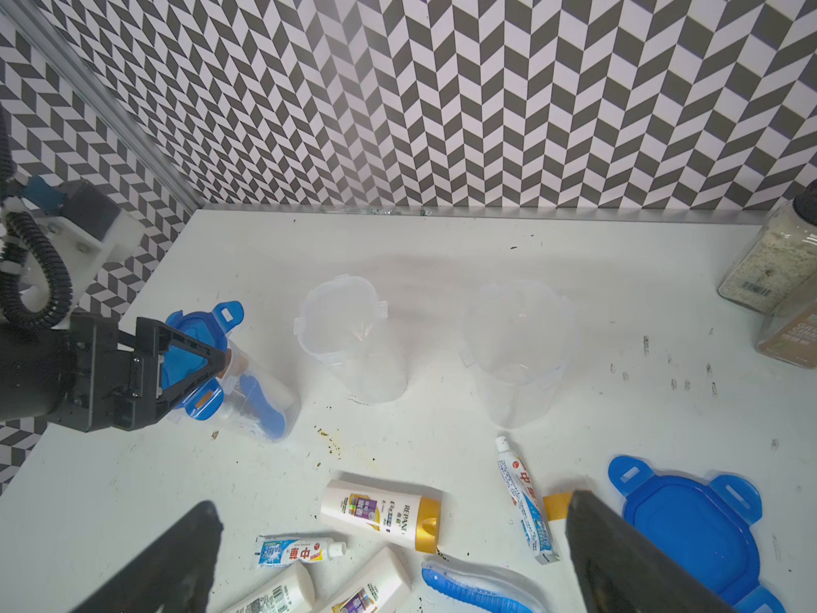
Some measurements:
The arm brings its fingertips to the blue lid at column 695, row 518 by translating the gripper 26.0 centimeters right, 16.9 centimeters down and 12.0 centimeters forward.
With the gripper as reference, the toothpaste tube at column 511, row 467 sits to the right.
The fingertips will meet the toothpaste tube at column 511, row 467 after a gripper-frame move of 13.0 centimeters right, 17.3 centimeters down and 17.1 centimeters forward.
